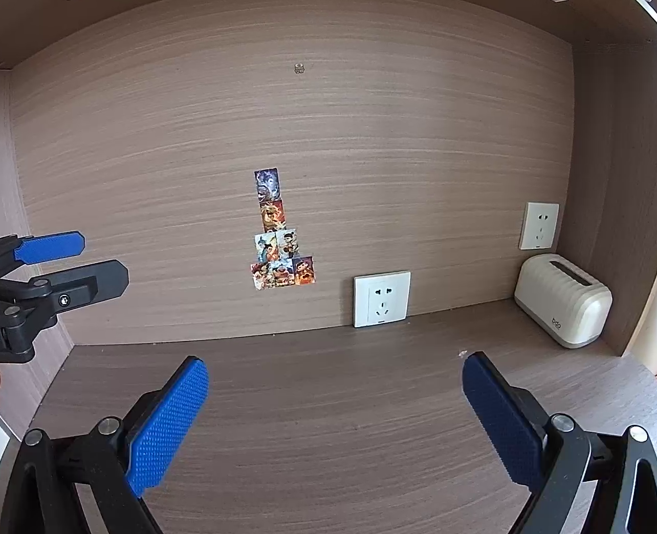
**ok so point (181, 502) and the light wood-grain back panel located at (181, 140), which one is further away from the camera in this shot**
The light wood-grain back panel located at (181, 140).

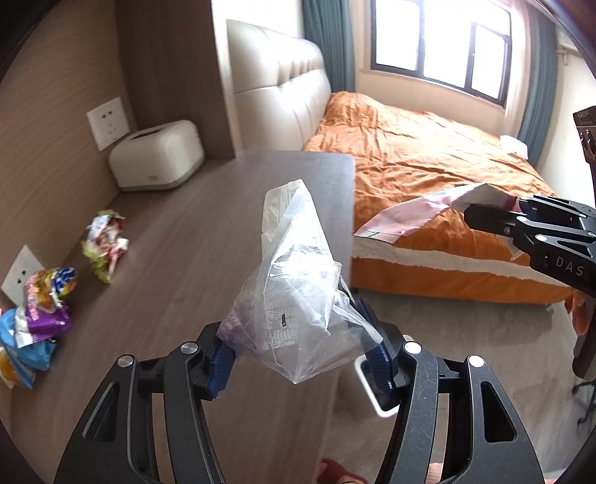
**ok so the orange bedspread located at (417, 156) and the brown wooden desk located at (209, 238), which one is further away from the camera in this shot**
The orange bedspread.

